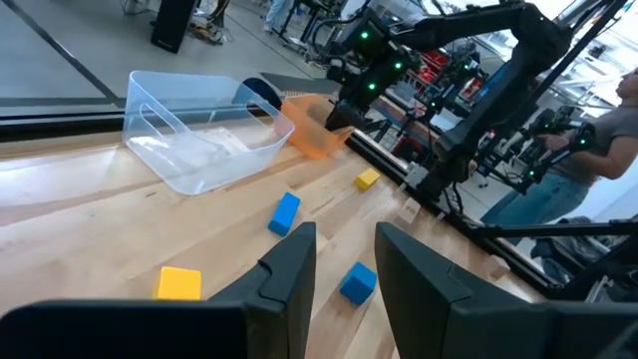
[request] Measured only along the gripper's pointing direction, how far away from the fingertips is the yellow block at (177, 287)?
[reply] 10.3cm
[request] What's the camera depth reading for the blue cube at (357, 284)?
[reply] 36.7cm
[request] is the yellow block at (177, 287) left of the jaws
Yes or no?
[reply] yes
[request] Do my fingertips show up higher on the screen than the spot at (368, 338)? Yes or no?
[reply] yes
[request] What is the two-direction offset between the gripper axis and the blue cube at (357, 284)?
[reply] 3.0cm right / 17.9cm down
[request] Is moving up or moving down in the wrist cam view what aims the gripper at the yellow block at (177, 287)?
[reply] down
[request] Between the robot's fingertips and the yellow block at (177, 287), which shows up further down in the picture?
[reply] the yellow block at (177, 287)
